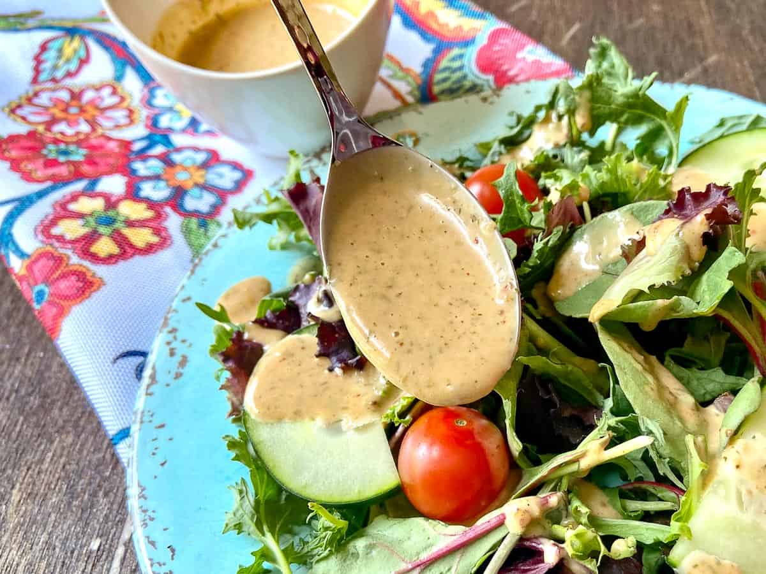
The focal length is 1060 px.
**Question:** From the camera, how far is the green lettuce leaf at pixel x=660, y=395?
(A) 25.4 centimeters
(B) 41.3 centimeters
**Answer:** (A) 25.4 centimeters

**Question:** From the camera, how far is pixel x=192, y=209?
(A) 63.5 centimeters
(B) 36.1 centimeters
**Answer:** (B) 36.1 centimeters

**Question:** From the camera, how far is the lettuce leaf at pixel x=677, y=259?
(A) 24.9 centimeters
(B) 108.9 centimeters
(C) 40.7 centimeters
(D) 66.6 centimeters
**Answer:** (A) 24.9 centimeters

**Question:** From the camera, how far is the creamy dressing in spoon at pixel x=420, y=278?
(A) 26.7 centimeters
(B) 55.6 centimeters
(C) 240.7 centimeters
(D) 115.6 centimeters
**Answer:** (A) 26.7 centimeters

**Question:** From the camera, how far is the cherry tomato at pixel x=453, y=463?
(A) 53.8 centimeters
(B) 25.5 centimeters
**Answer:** (B) 25.5 centimeters

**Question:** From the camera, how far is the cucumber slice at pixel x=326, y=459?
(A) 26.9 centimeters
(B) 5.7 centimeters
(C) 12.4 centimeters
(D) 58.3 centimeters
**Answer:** (A) 26.9 centimeters

